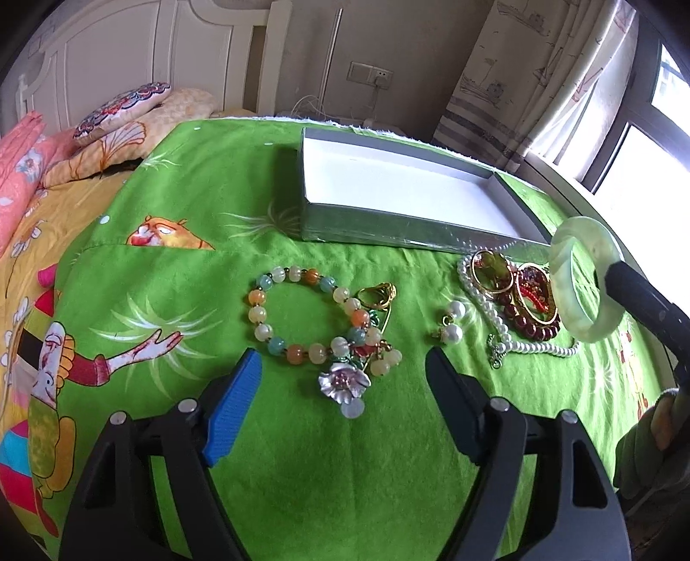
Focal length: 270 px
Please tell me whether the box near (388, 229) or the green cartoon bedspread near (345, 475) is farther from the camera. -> the box
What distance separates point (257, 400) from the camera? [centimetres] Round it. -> 11 centimetres
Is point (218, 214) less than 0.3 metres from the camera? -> yep
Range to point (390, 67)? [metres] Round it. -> 0.77 metres
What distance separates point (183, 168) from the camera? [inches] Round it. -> 9 inches
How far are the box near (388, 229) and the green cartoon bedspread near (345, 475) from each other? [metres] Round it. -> 0.16 metres
